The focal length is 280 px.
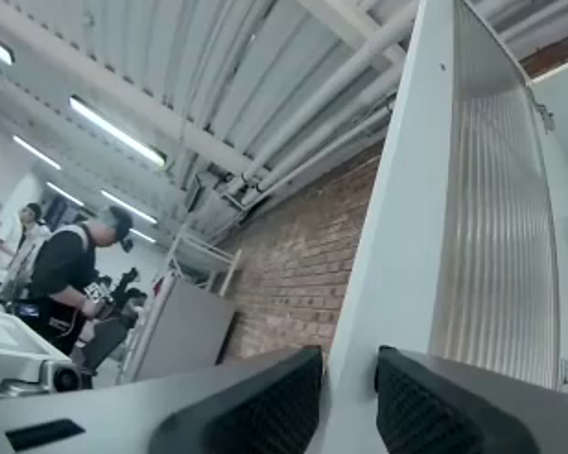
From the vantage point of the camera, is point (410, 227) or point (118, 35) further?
point (118, 35)

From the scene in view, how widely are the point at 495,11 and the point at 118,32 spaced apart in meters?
2.644

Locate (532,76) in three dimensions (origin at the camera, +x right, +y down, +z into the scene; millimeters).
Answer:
(869, -545, 657)

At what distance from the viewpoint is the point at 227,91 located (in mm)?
2154

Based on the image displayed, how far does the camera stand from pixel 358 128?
141.8 centimetres

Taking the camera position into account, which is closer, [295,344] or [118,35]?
[295,344]

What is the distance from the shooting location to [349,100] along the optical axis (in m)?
1.373

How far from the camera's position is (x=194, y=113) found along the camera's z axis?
257.1 cm

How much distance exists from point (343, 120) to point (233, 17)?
99.1 cm

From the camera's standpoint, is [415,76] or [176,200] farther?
[176,200]

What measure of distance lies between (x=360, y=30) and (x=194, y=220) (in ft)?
12.395

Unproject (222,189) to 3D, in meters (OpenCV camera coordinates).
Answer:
(-0.692, -0.411, 3.128)

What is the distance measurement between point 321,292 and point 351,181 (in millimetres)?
667

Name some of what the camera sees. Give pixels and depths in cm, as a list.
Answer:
- door (408, 283): 12.2 cm

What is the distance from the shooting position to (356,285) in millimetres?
117

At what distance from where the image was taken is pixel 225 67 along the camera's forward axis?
1.913 m

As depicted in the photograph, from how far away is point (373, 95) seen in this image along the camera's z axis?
1.196 metres

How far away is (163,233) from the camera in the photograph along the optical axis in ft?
16.702
